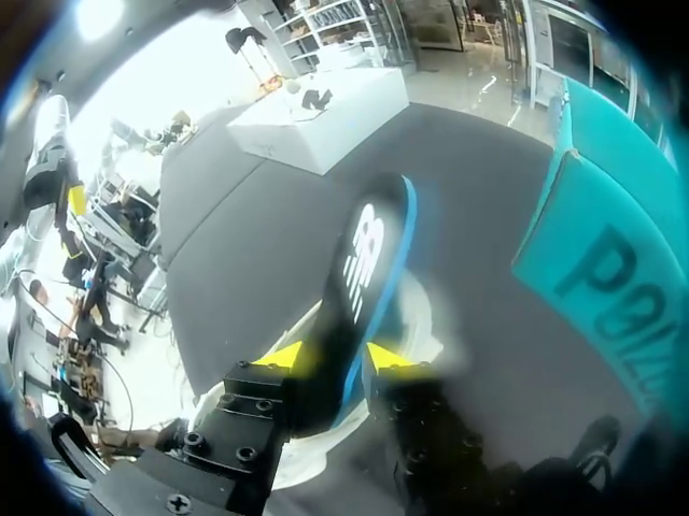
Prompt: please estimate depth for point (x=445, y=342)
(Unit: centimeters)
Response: around 18.9 centimeters

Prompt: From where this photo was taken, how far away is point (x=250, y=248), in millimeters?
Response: around 346 millimeters

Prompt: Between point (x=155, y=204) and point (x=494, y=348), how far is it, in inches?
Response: around 187.8 inches

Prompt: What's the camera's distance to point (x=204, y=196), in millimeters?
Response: around 534 millimeters

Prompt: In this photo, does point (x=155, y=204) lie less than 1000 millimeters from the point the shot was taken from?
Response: no

